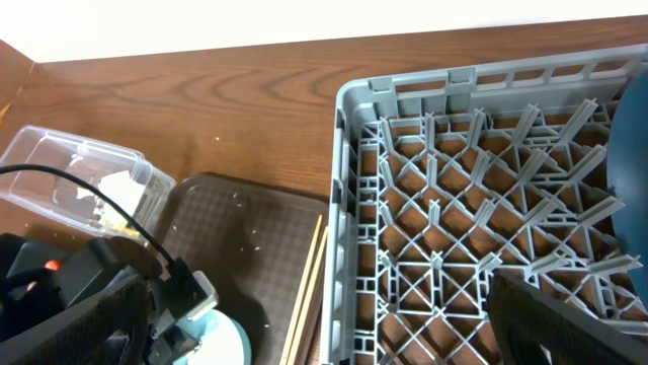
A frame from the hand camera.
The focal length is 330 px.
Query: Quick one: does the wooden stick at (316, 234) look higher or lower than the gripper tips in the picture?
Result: higher
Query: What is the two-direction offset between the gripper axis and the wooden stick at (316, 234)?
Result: 0.3 inches left / 7.3 inches down
